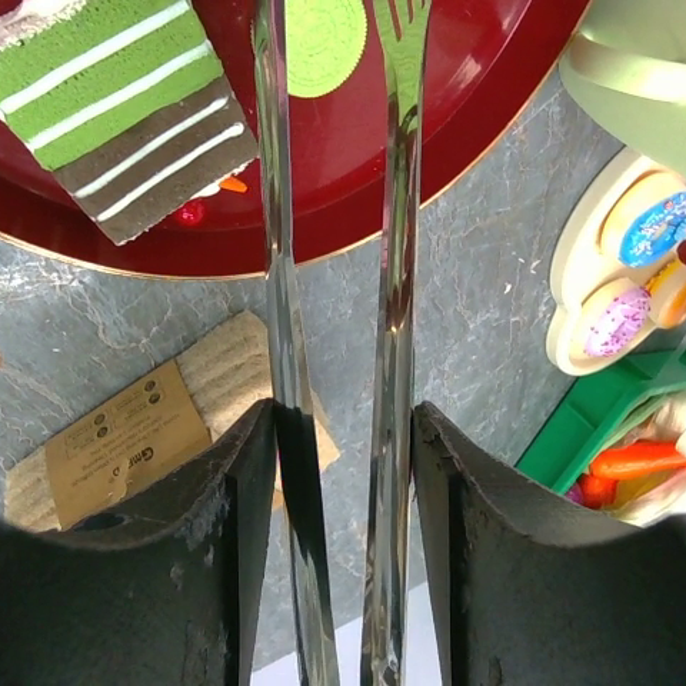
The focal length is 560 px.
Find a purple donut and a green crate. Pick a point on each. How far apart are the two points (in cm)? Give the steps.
Purple donut: at (625, 317), depth ≈ 44.5 cm
Green crate: at (605, 403), depth ≈ 53.3 cm
Offset in the image plane ≈ 8.1 cm
Depth offset = 53.3 - 44.5 = 8.8 cm
Total distance = √(offset in the image plane² + depth offset²) = √(8.1² + 8.8²) = 12.0 cm
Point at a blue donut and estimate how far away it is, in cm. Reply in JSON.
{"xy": [669, 222], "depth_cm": 38.6}
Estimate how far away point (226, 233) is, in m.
0.24
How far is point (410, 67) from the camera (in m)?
0.13
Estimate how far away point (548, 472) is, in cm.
59.1
